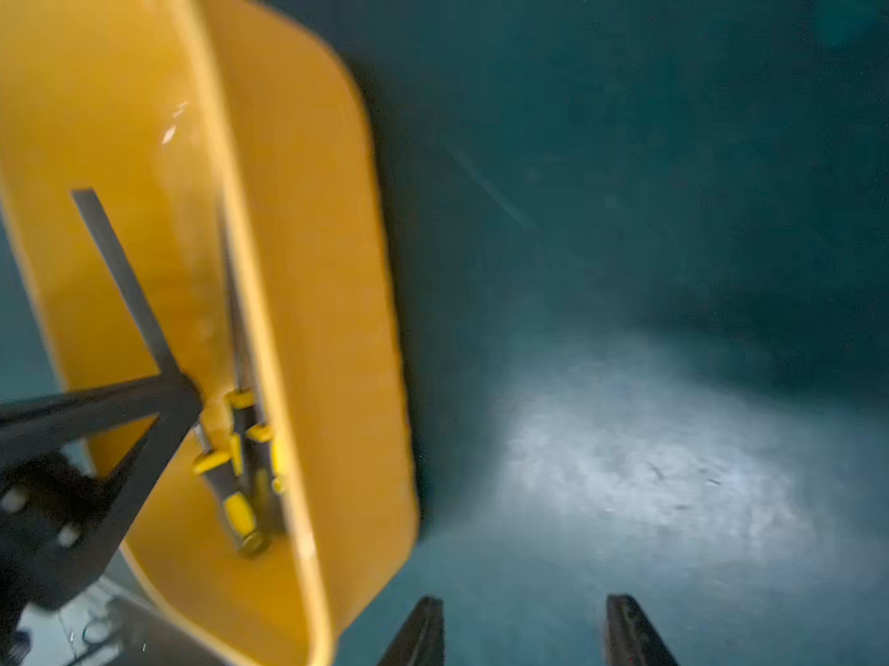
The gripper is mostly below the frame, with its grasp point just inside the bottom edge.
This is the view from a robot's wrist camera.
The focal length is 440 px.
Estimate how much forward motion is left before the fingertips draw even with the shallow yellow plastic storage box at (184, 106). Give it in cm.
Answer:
18.3
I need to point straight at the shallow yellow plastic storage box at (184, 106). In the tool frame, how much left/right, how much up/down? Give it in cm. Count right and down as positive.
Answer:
-15.8, -10.7
